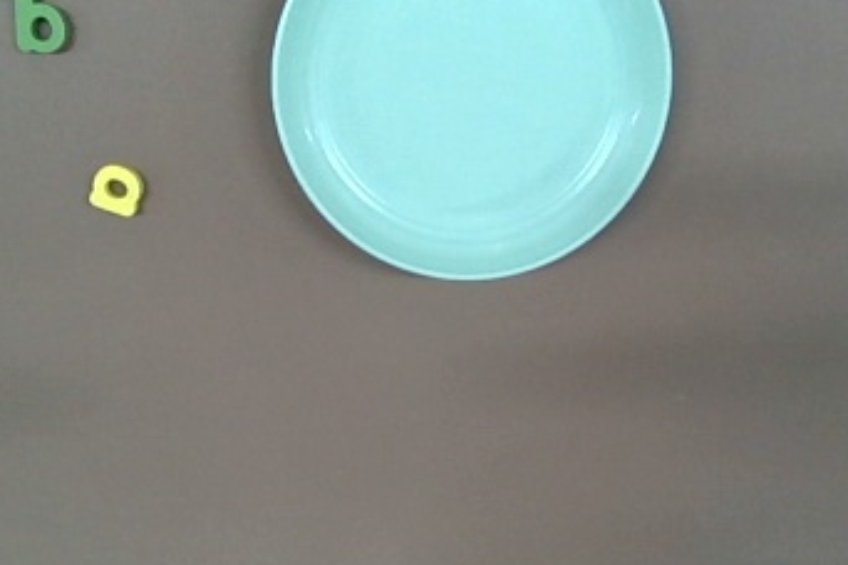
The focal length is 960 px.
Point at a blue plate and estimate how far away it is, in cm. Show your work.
Position in the image: (474, 40)
Edge pixels: (273, 75), (670, 75)
Size in pixels = 670 - 273 = 397 px
Physical size ≈ 19.6 cm
Depth = focal length · physical size / size in pixels = 960 · 19.6 / 397 = 47.4 cm
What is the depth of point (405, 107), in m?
0.50
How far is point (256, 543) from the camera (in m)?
0.58
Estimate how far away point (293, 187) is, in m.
0.51
